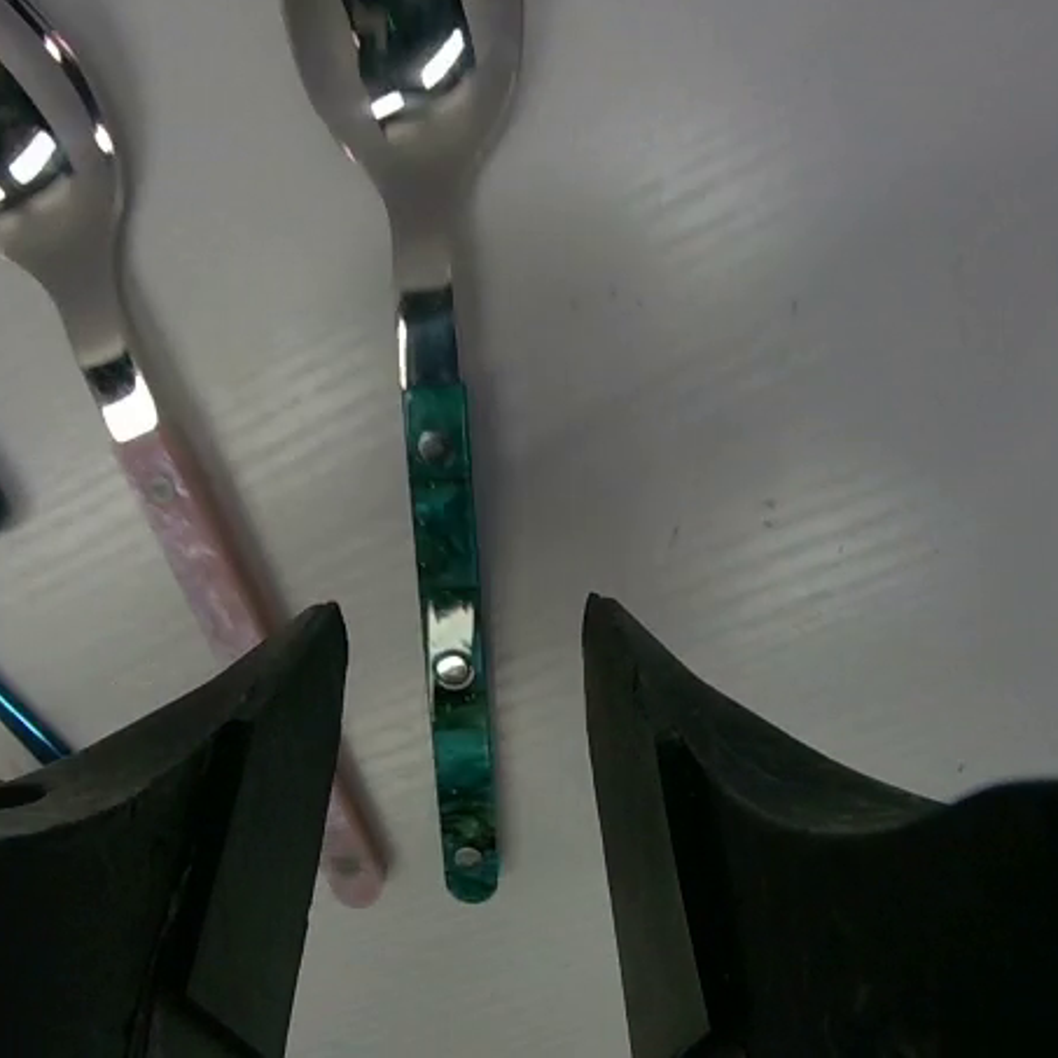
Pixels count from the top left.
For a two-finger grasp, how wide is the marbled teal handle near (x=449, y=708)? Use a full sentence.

The breadth of the marbled teal handle near (x=449, y=708) is about 11 mm.

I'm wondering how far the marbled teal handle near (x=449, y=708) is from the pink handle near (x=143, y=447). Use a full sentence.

As the crow flies, the pink handle near (x=143, y=447) to the marbled teal handle near (x=449, y=708) is 81 mm.

